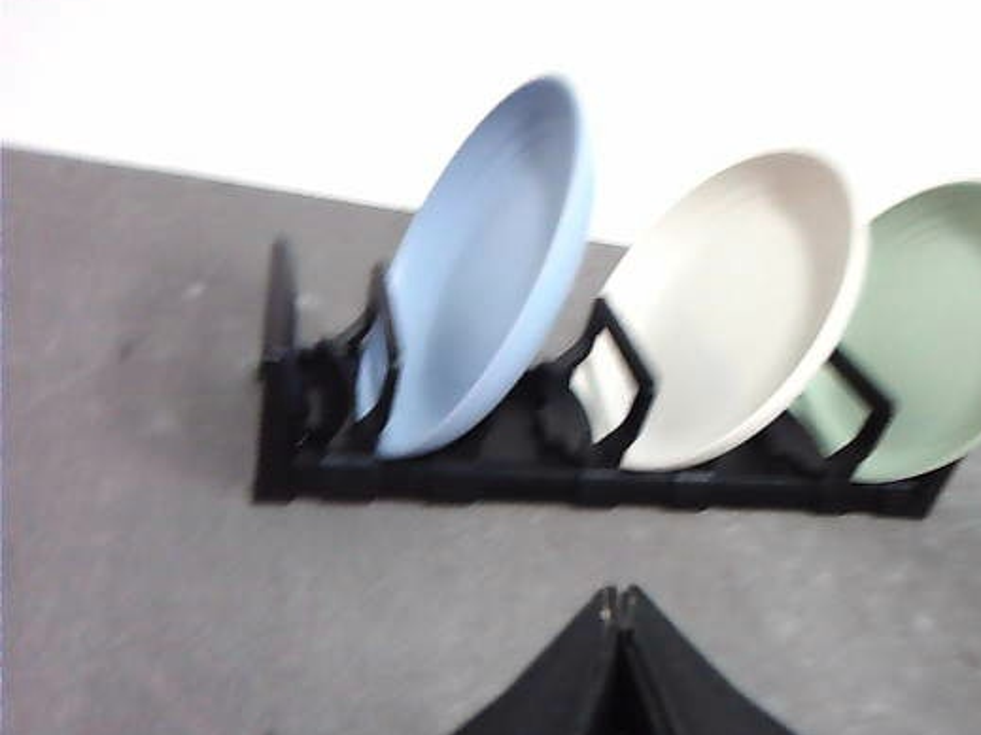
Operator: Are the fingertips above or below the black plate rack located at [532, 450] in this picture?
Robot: below
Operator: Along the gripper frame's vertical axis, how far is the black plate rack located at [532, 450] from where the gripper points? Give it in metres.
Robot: 0.104 m down
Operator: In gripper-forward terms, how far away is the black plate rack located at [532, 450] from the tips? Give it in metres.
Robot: roughly 0.340 m
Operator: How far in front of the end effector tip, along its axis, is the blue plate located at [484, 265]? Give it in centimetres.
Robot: roughly 34.5 cm
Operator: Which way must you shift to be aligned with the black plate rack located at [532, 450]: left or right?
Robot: left
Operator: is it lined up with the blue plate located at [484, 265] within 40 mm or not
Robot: no
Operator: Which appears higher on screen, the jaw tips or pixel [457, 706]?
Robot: the jaw tips
